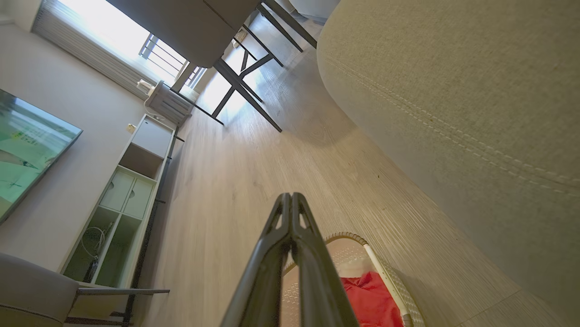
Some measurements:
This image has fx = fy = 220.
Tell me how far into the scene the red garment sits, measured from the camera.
0.40 m, roughly.
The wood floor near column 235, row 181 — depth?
It's 1.20 m away.
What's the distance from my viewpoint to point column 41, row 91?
I'd say 2.18 m.
